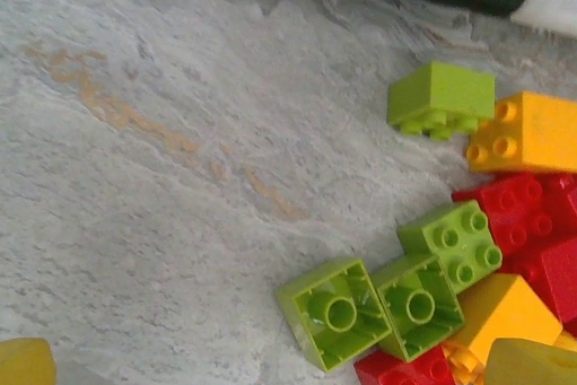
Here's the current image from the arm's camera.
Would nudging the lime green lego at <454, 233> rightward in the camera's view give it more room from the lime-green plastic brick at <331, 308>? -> Yes
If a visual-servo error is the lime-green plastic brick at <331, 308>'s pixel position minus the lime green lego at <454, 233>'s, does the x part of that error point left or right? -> Left
